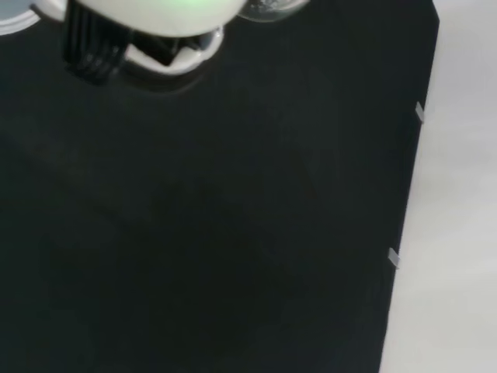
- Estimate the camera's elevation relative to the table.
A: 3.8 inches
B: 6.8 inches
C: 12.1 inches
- C
